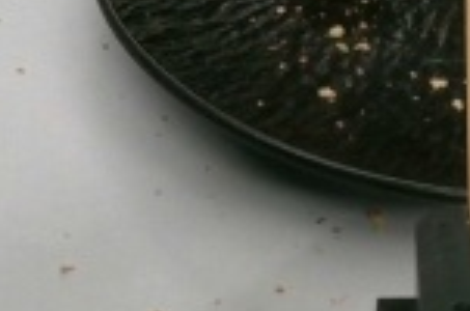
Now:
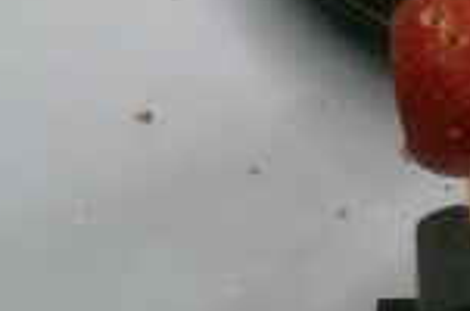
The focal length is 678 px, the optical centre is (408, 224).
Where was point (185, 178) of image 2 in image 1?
out of view
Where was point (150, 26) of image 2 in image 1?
out of view
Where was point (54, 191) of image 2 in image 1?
out of view
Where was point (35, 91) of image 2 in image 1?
out of view
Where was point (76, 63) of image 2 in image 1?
out of view
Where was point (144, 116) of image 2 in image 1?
out of view
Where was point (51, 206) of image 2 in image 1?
out of view
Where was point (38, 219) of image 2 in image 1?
out of view
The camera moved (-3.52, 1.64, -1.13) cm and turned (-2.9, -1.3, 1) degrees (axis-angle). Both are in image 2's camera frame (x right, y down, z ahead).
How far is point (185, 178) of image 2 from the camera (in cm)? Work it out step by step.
Same point in image 1: out of view, so can't triangulate
Estimated depth: about 15.9 cm
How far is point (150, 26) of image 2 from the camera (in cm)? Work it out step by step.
Same point in image 1: out of view, so can't triangulate
Estimated depth: about 18.7 cm
